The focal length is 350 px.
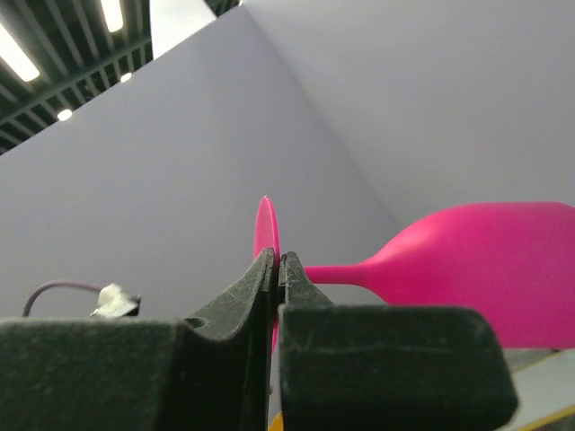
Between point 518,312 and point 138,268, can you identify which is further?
point 138,268

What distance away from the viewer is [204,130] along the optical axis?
837 millimetres

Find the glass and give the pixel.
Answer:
(477, 266)

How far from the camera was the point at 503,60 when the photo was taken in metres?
0.45

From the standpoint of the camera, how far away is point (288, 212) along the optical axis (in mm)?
896

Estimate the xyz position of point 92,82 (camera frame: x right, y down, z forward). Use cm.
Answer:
(-191.0, -123.7, 330.4)

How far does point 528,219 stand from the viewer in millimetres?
167

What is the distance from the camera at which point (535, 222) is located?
166 millimetres

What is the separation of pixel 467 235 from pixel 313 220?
75.0 cm

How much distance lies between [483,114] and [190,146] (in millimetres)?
608

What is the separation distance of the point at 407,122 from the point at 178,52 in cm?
54.9

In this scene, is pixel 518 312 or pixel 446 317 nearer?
pixel 446 317

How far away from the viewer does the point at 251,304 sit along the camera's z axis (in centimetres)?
8.5

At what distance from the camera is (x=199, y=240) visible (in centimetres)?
83.4

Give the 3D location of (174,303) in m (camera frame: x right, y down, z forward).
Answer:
(-0.278, 0.209, 0.819)

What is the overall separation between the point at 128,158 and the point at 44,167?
169mm

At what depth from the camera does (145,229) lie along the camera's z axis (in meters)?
0.80

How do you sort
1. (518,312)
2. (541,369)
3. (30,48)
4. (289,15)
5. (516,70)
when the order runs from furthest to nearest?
1. (30,48)
2. (289,15)
3. (541,369)
4. (516,70)
5. (518,312)
